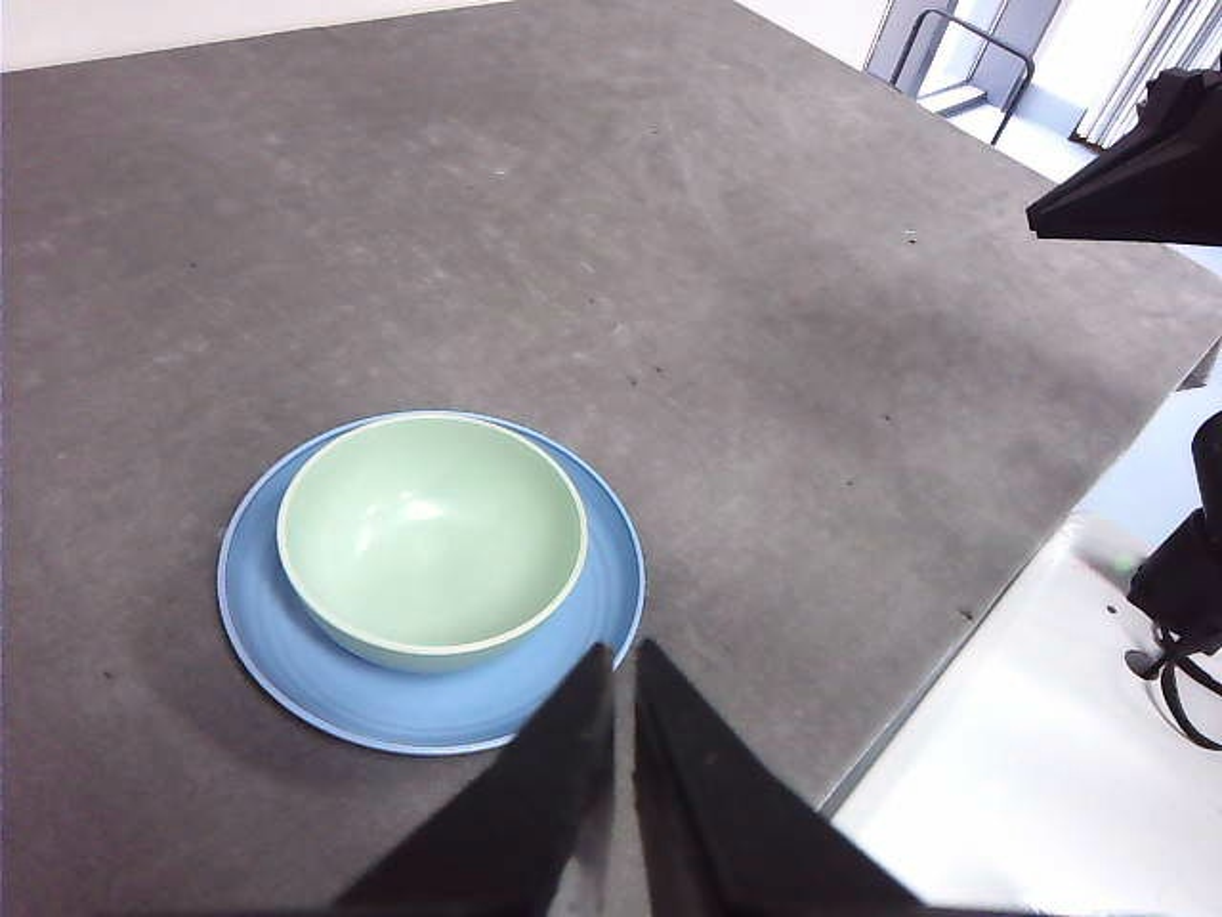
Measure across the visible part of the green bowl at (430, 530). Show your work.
Real span: about 14.0 cm
Edge pixels: (314, 614), (549, 457)
Apparent span = sqrt((549 - 314)^2 + (614 - 457)^2) = 283 px
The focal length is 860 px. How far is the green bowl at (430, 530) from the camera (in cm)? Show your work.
Depth = focal length * real span / apparent span = 860 * 14.0 / 283 = 42.5 cm
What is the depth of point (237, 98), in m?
0.717
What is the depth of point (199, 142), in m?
0.664
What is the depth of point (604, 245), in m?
0.688
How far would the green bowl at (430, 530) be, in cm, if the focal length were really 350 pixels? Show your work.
Depth = focal length * real span / apparent span = 350 * 14.0 / 283 = 17.3 cm
